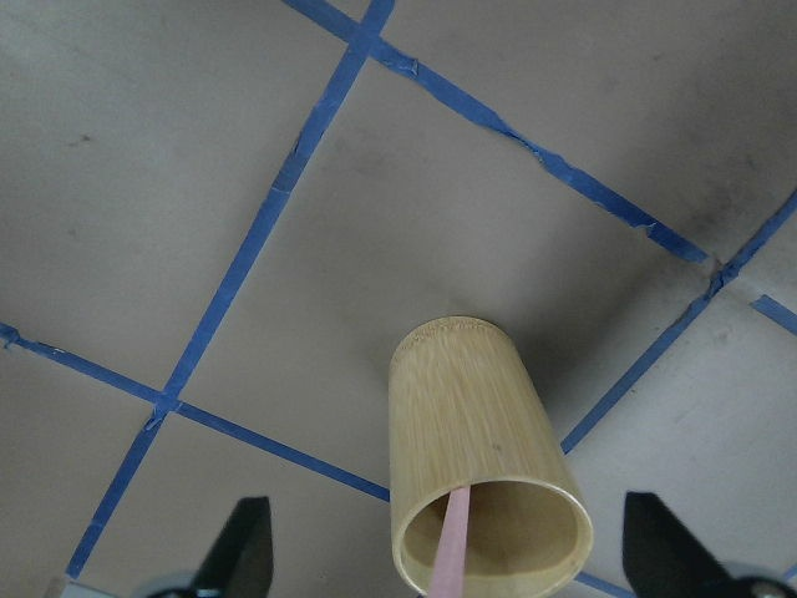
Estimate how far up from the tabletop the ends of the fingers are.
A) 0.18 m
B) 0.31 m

A) 0.18 m

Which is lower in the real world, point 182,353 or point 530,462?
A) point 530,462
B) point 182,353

B) point 182,353

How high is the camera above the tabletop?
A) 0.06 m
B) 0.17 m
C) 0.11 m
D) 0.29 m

D) 0.29 m

